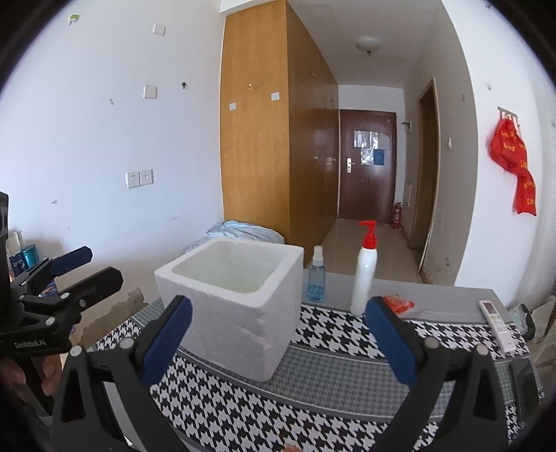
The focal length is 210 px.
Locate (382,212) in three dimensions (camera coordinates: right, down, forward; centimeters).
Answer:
(189.0, -43.3, 351.9)

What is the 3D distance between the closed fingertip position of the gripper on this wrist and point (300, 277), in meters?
0.234

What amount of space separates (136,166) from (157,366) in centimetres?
122.9

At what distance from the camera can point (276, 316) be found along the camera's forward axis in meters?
0.258

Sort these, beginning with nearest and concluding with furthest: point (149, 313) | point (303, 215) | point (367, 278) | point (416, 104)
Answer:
point (367, 278) → point (149, 313) → point (303, 215) → point (416, 104)

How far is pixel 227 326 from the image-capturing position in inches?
9.47

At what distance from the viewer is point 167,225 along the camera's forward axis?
48.23 inches

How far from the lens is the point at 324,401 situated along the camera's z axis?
23.2 cm

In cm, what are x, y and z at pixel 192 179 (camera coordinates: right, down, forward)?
(-59.9, -39.9, 136.4)

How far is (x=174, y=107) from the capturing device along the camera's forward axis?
1.071 metres

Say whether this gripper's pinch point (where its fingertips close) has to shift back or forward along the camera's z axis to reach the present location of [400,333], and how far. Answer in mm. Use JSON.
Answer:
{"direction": "back", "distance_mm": 59}

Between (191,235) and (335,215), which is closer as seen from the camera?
(191,235)

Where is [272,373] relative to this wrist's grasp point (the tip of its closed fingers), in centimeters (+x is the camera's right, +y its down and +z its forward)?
(-1.0, 17.1, 14.6)

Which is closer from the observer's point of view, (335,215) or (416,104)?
(416,104)

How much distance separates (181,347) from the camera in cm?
32.8

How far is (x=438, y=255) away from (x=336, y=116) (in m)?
2.757

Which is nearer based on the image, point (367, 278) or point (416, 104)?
point (367, 278)

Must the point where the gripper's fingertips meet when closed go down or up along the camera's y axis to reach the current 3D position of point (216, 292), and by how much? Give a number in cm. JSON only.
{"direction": "down", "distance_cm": 2.8}

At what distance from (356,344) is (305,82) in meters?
1.929

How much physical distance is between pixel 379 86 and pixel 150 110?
3699 mm

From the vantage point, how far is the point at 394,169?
125.73 inches

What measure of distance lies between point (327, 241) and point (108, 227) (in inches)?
99.15

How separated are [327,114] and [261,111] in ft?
4.761

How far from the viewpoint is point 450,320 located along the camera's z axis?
13.31 inches

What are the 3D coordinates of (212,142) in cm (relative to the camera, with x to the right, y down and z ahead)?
(-50.8, -72.6, 147.6)

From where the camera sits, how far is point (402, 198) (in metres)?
3.291

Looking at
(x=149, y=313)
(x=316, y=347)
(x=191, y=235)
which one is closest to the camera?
(x=316, y=347)
